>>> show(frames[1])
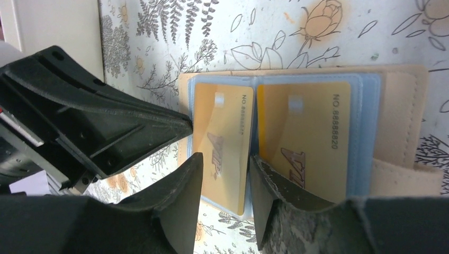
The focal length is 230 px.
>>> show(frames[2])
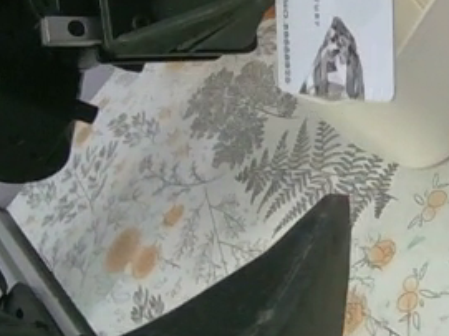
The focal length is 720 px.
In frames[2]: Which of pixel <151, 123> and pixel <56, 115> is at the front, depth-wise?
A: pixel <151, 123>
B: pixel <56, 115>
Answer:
B
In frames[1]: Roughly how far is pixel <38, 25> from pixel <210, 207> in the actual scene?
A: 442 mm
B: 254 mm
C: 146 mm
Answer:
B
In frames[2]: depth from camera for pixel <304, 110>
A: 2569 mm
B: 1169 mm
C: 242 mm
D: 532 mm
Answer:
D
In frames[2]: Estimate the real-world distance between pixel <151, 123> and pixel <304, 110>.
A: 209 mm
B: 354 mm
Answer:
A
